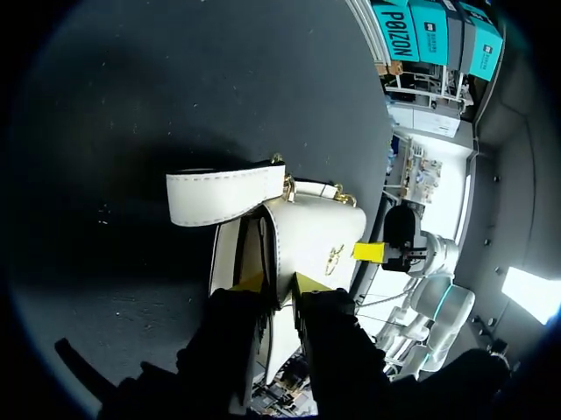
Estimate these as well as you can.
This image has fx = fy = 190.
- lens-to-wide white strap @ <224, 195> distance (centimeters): 6.7
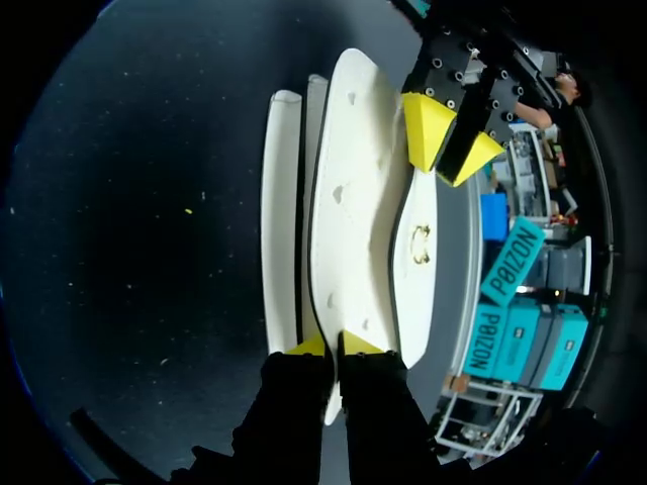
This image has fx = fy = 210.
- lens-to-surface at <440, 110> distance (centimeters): 7.3
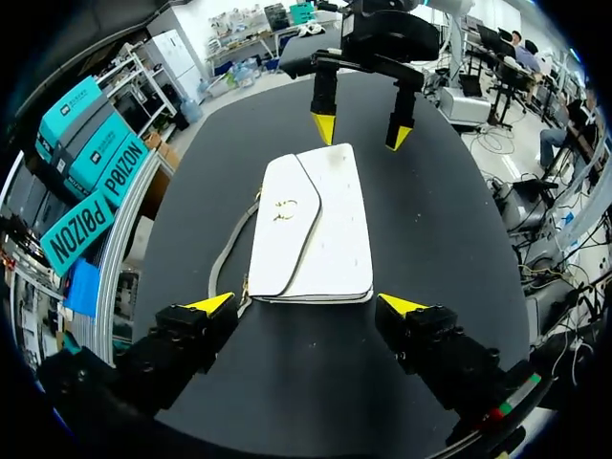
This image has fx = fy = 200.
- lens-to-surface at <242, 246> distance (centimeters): 29.7
